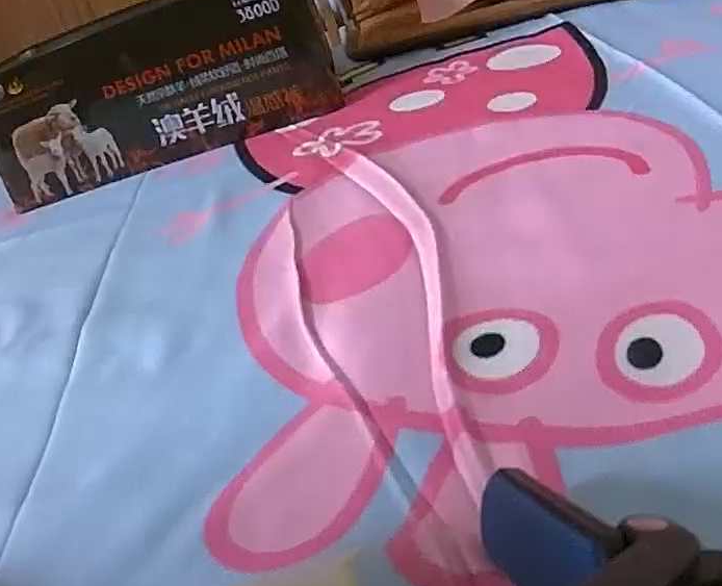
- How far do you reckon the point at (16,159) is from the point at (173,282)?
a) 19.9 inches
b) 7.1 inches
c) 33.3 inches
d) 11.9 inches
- b
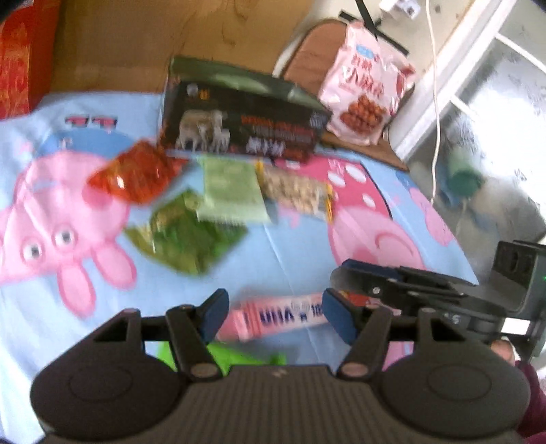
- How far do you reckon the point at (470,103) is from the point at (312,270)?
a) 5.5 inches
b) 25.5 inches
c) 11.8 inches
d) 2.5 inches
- b
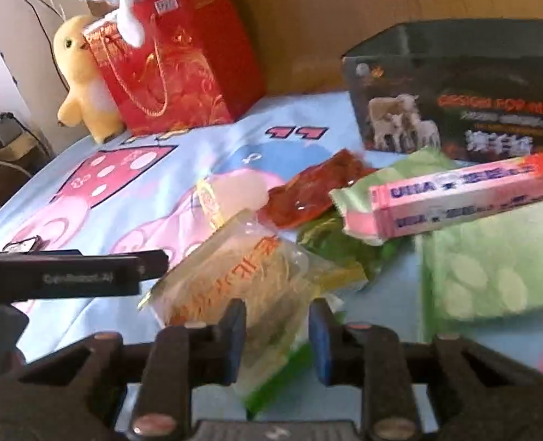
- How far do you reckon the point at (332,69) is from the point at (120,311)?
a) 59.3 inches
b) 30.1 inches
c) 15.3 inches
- c
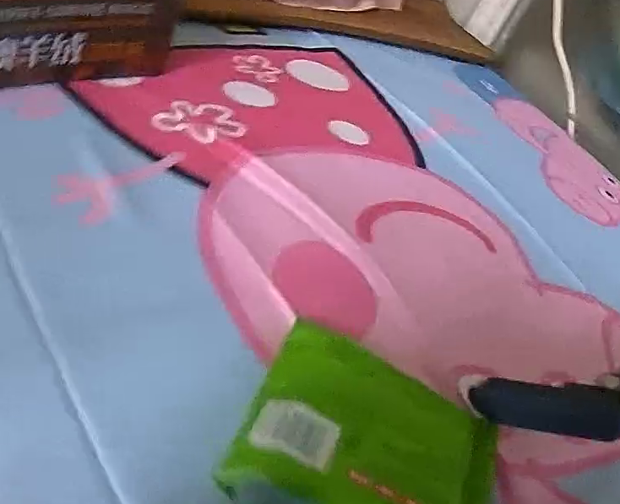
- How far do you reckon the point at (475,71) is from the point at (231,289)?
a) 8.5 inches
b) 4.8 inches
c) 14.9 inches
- c
